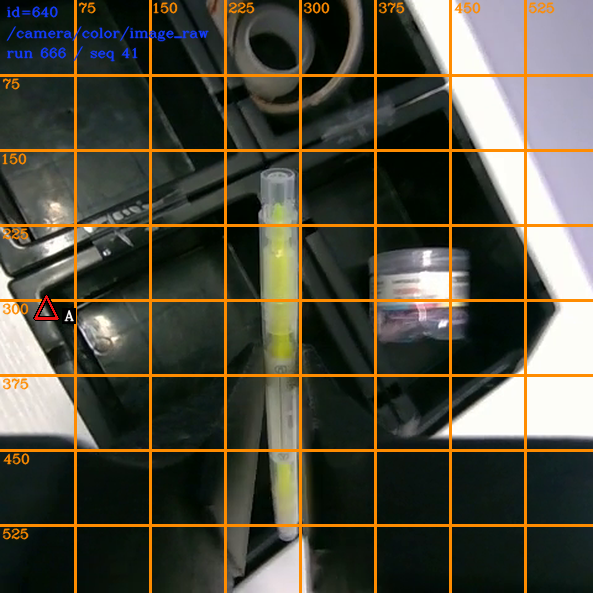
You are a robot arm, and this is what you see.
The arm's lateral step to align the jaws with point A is 3.7 inches to the left.
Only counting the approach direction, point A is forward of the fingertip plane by 1.5 inches.
